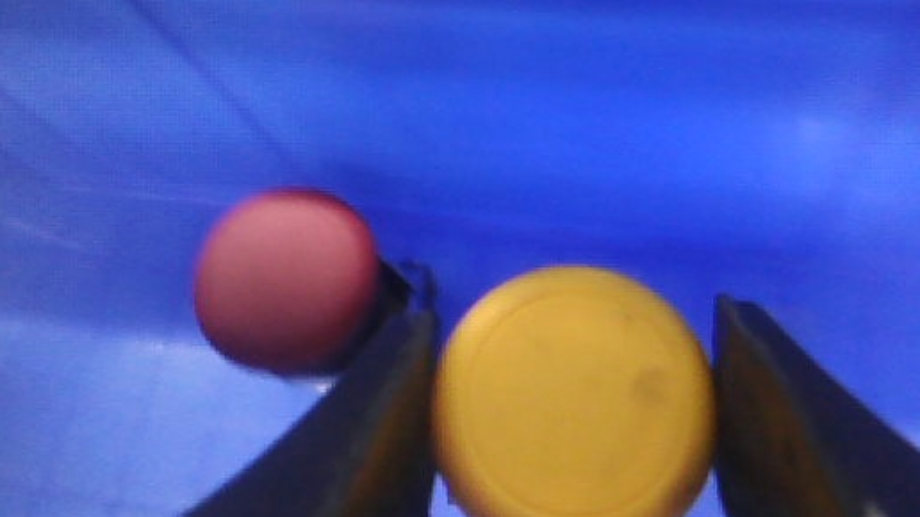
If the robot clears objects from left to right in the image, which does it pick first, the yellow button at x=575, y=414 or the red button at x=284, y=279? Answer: The red button.
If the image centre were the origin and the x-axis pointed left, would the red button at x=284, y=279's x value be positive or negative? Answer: Positive.
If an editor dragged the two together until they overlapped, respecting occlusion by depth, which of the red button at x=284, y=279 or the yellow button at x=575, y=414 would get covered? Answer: The red button.
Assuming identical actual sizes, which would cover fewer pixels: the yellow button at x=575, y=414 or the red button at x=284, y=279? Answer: The red button.
